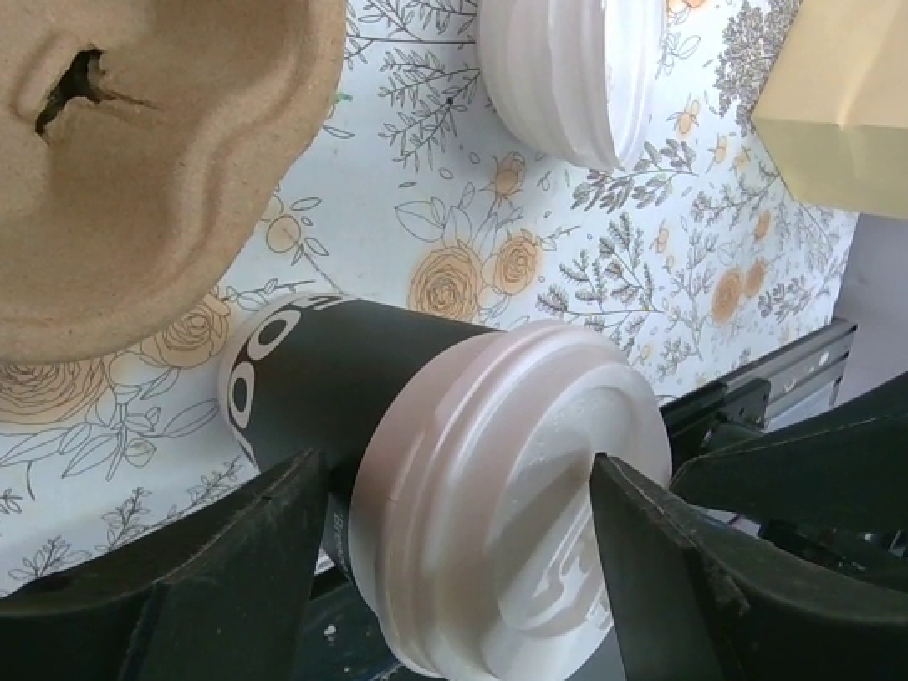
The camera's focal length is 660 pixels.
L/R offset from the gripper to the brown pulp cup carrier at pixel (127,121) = left: 6 centimeters
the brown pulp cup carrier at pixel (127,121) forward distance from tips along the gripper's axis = 4 centimeters
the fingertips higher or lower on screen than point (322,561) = higher
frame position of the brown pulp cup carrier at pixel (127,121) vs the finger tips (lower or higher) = higher
